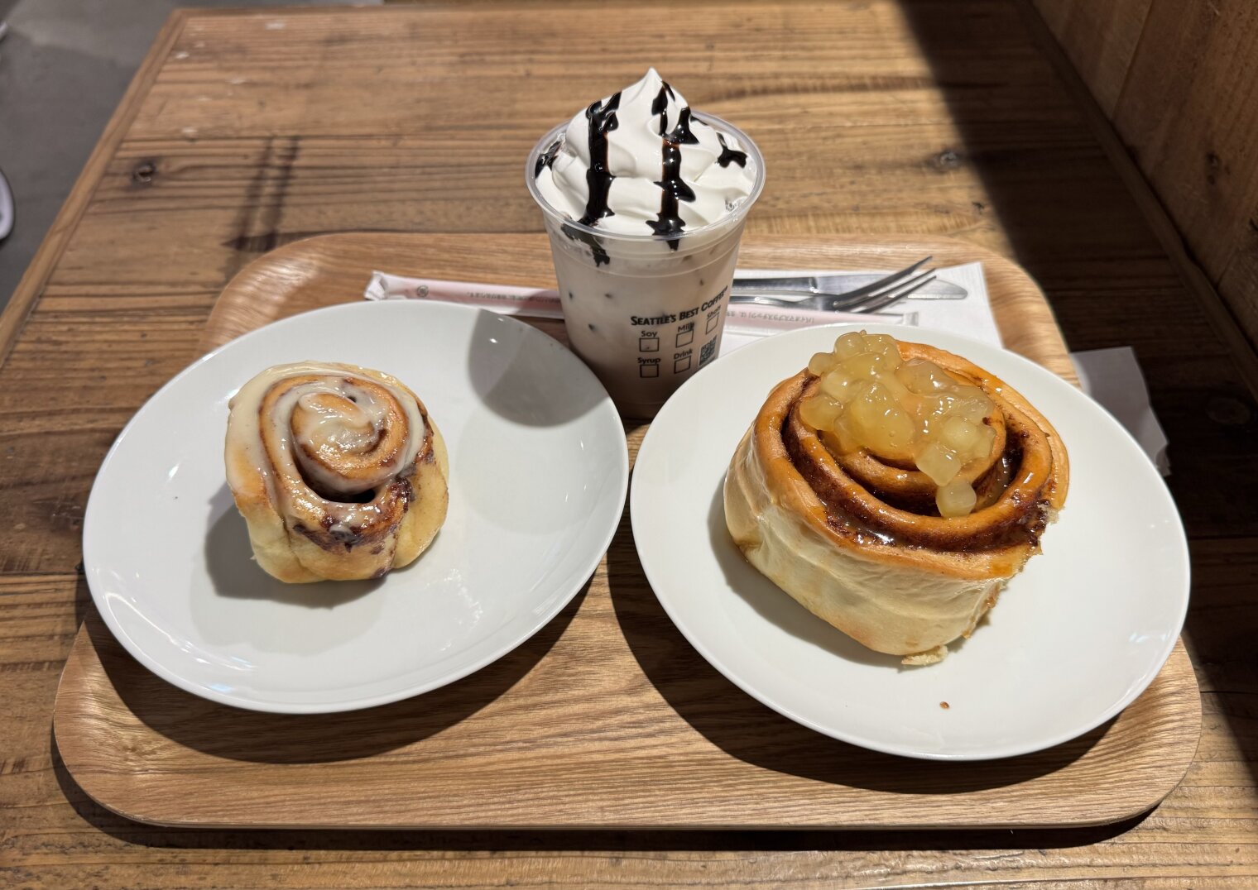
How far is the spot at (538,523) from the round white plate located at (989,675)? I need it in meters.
Straight line: 0.166 m.
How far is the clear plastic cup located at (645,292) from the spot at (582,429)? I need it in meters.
Straight line: 0.059 m.
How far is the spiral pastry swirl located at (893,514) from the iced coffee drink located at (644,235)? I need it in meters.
Straight line: 0.128 m.
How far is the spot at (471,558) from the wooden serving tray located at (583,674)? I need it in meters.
Straight line: 0.060 m.
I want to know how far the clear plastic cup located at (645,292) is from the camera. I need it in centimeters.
I'd estimate 40.8 cm.
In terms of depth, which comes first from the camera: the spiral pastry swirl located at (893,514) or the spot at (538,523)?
It looks like the spiral pastry swirl located at (893,514) is nearer.
